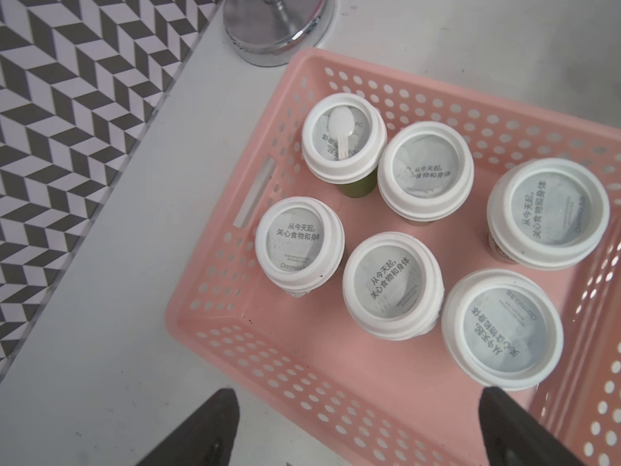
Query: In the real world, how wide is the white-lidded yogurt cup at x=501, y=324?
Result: about 6.9 centimeters
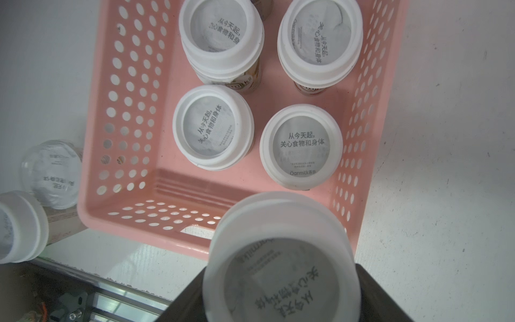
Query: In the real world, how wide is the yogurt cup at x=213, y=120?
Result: about 7.4 centimeters
